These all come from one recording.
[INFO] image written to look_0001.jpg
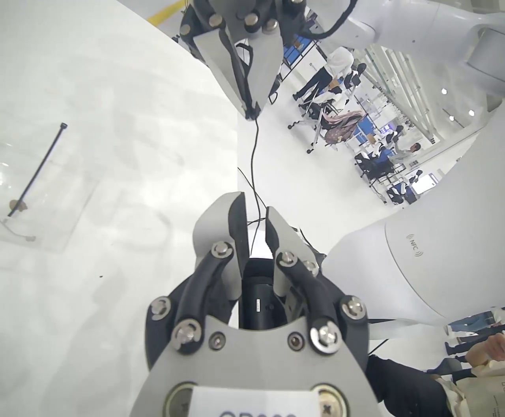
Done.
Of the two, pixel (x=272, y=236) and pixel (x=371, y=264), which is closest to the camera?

Pixel (x=272, y=236)

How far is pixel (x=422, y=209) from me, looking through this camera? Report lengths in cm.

30.3 centimeters

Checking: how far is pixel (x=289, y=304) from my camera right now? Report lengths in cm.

8.3 centimeters

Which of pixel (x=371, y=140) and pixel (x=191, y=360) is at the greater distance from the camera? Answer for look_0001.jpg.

Pixel (x=371, y=140)

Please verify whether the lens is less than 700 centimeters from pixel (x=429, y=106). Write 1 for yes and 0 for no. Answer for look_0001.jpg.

1

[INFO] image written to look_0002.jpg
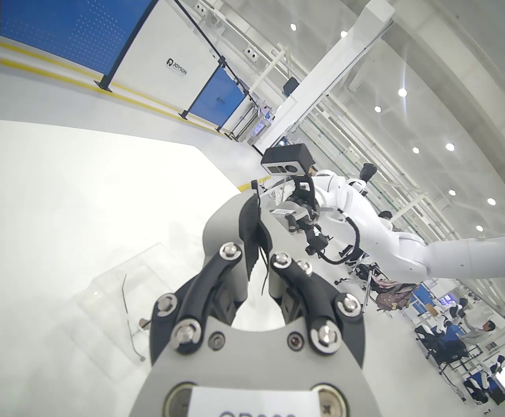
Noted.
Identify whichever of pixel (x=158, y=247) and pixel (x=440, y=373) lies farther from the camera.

Pixel (x=440, y=373)

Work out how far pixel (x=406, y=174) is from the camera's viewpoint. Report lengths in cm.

461.1 centimeters

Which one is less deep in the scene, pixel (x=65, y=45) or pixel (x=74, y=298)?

Pixel (x=74, y=298)

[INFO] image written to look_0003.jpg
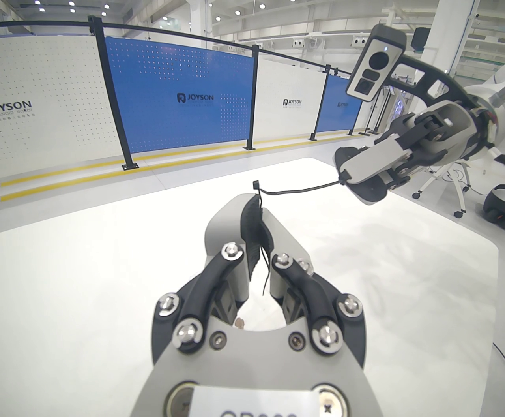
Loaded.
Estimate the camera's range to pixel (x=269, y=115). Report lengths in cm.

250.8 centimeters

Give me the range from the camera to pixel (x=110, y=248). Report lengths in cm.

29.3 centimeters

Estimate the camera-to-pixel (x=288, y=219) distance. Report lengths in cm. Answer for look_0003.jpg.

39.8 centimeters

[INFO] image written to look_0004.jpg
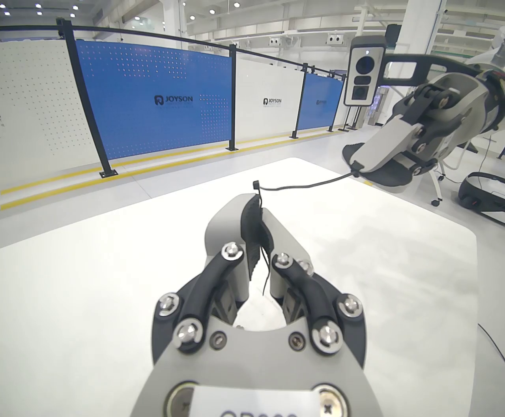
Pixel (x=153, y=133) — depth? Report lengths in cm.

181.5 centimeters

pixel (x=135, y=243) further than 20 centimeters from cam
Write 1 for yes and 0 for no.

1

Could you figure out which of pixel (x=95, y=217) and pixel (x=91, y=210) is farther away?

Pixel (x=91, y=210)

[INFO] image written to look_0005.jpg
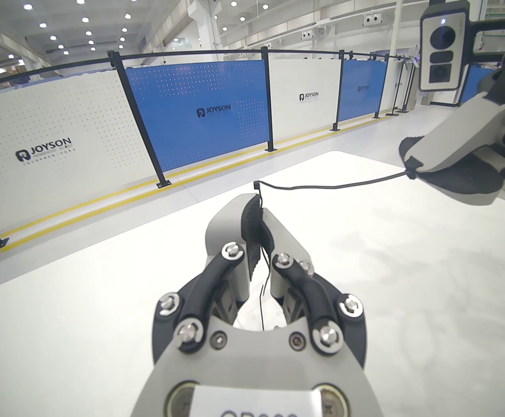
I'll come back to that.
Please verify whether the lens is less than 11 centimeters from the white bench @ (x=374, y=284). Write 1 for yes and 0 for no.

0

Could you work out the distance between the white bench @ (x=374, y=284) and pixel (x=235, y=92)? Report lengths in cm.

222.9 centimeters

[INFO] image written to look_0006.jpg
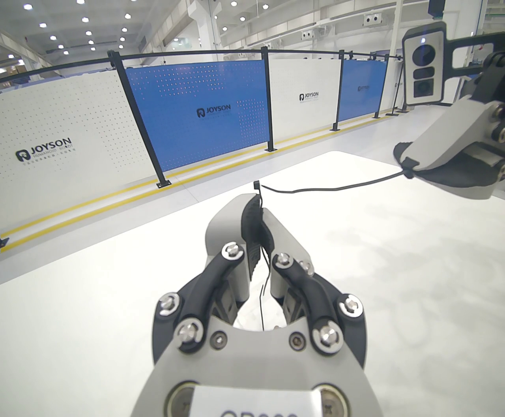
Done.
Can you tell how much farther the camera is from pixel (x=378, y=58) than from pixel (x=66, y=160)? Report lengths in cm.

167.5 centimeters

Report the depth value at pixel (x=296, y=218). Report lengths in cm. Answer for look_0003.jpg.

40.2 centimeters

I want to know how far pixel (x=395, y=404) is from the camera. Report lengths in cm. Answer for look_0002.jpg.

166.9 centimeters

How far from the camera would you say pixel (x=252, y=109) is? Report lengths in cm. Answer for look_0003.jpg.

230.7 centimeters

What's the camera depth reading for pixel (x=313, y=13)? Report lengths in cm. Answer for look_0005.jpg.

415.3 centimeters

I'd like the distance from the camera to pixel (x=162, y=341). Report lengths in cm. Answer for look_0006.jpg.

6.2 centimeters

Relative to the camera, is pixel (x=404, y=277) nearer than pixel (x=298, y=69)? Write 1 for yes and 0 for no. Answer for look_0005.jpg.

1

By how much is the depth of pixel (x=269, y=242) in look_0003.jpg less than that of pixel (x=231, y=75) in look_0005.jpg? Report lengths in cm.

178.3 centimeters

